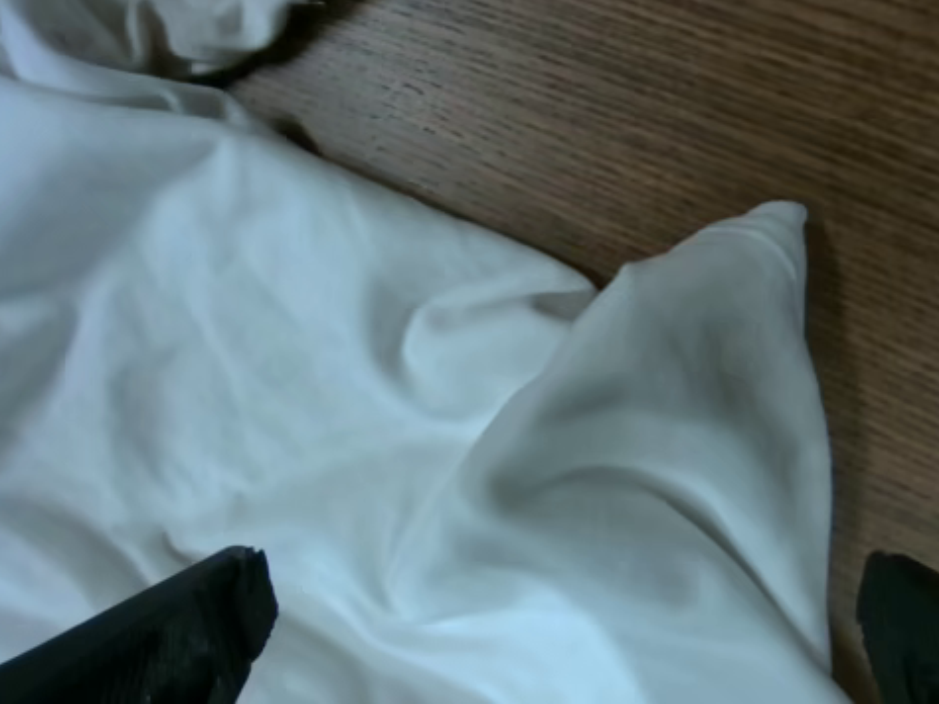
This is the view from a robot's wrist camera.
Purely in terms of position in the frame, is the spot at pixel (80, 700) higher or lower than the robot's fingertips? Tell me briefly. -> The spot at pixel (80, 700) is lower in the frame.
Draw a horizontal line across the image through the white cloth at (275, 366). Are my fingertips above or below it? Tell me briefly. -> In the image, the fingertips are below the white cloth at (275, 366).
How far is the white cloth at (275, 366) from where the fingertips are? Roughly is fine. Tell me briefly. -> Roughly 0.11 m.
